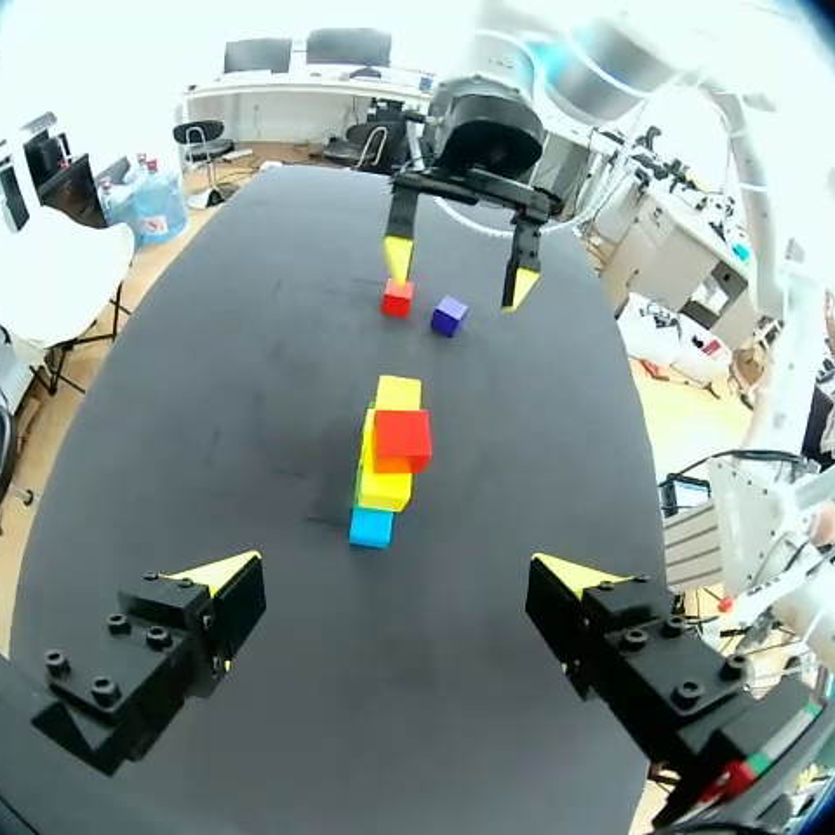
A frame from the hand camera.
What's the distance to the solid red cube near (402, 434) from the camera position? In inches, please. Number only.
8.4
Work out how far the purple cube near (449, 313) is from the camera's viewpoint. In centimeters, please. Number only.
39.3
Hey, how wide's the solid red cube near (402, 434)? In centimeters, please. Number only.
3.2
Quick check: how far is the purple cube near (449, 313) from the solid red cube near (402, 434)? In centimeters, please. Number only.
22.8
